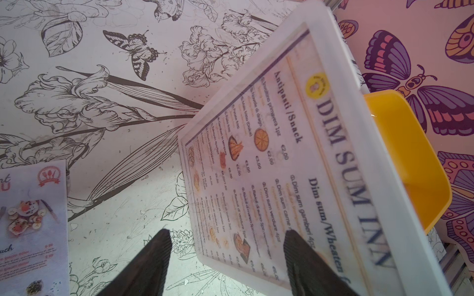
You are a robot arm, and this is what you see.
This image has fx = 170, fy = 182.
gripper advance to level with the Special Menu sheet at column 33, row 216 (cm) = 6.7
the Special Menu sheet at column 33, row 216 lateral offset from jaws (cm) = left 21.6
